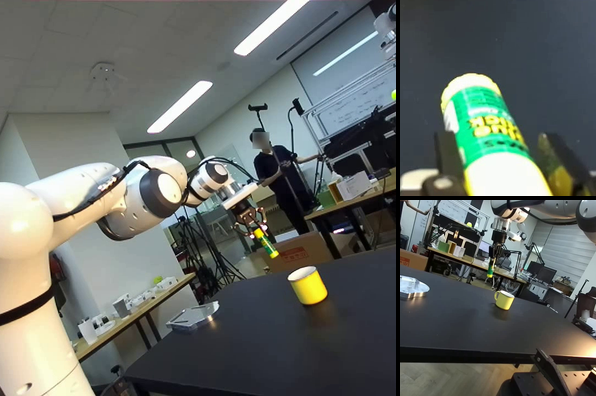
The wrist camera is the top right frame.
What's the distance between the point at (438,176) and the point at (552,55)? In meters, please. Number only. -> 0.260
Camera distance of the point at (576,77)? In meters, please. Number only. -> 0.379
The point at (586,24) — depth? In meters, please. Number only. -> 0.371
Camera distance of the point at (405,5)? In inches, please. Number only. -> 14.3
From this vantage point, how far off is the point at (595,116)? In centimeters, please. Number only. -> 38.6
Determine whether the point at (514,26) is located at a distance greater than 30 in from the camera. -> No
